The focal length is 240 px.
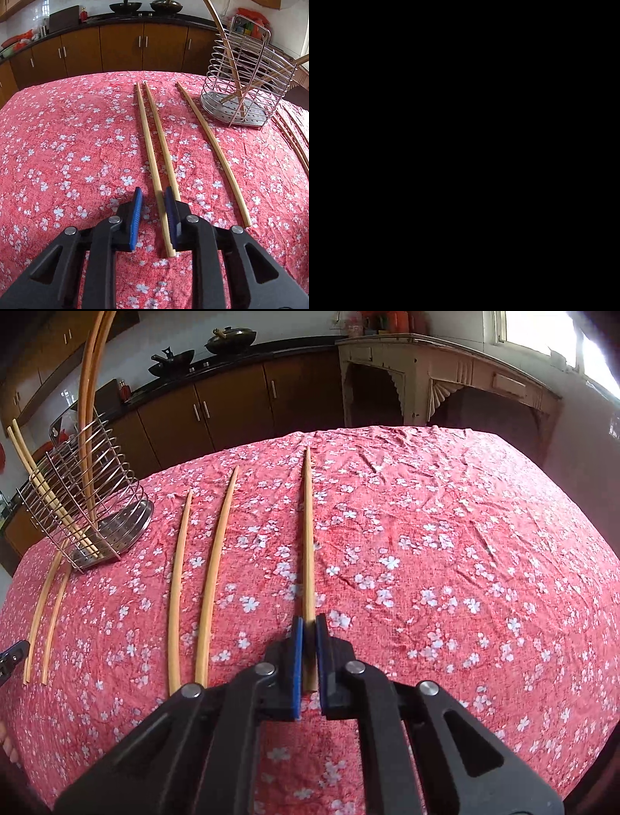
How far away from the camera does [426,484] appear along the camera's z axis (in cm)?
20.6

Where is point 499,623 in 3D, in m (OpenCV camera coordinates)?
(0.119, 0.038, 0.110)

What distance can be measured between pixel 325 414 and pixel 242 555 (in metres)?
1.293

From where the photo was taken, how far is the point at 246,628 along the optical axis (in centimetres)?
13.1

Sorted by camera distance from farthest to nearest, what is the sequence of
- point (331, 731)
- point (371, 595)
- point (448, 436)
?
point (448, 436)
point (371, 595)
point (331, 731)

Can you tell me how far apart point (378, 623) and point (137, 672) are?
0.511ft

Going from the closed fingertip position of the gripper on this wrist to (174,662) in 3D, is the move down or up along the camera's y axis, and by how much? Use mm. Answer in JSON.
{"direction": "down", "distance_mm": 22}

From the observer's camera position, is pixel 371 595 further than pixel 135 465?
No

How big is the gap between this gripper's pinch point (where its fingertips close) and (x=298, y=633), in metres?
0.029

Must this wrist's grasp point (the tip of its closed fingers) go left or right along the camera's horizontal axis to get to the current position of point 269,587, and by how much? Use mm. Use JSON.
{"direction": "left", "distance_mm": 26}

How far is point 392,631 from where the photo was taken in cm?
12.1

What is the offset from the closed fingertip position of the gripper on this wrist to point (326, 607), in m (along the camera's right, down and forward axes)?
(0.009, -0.011, 0.005)

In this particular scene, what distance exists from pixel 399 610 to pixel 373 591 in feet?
0.064

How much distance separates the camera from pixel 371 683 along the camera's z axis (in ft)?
0.222

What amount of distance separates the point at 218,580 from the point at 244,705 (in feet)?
0.358

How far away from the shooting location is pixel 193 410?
0.966 meters

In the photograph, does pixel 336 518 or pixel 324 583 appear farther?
pixel 336 518

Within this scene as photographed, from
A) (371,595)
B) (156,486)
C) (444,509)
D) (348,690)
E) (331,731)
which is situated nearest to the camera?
(348,690)

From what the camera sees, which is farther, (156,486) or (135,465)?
(135,465)

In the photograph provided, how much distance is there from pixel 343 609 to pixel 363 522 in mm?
76

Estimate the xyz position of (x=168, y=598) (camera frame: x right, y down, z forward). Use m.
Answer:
(-0.102, 0.025, 0.149)

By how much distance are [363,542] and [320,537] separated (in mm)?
31

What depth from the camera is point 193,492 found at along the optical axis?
23.4 cm

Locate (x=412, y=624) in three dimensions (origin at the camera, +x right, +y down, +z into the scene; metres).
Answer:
(0.058, 0.034, 0.121)

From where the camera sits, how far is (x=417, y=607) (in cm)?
12.8

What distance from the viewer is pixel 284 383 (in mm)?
967

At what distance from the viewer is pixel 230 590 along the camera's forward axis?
0.148 metres
